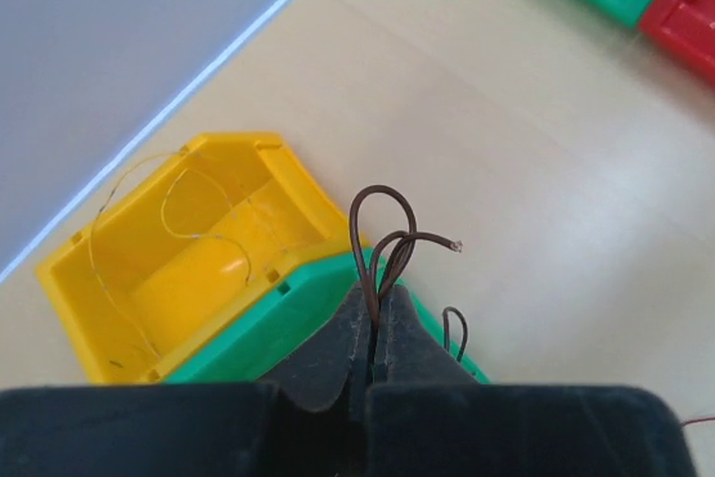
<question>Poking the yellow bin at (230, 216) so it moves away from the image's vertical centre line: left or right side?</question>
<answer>right</answer>
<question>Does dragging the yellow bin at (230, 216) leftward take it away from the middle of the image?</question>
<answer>yes</answer>
